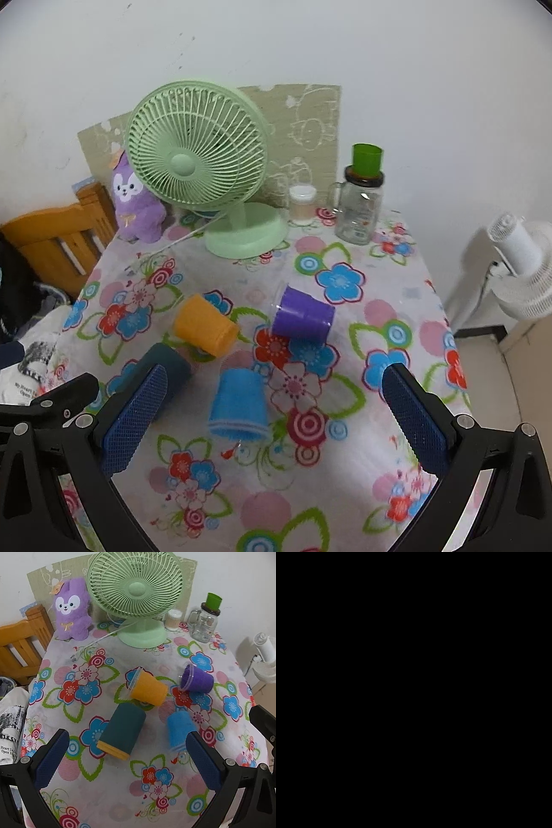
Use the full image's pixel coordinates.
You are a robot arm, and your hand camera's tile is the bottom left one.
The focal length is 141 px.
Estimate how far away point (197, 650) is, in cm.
43.1
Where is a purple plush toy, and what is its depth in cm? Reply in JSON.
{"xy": [73, 608], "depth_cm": 37.0}
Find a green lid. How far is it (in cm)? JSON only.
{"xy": [213, 601], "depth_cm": 31.6}
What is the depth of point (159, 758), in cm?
27.1
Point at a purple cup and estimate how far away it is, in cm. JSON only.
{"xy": [197, 680], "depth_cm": 29.5}
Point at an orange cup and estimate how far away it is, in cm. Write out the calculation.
Location: (148, 687)
Edge pixels: (144, 702), (156, 678)
Size in the image = √((156 − 144)² + (702 − 678)²) = 27 px
True size ≈ 5.8 cm
Distance = focal length × true size ÷ size in the image = 141 × 5.8 ÷ 27 = 30.3 cm
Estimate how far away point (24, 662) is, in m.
0.631
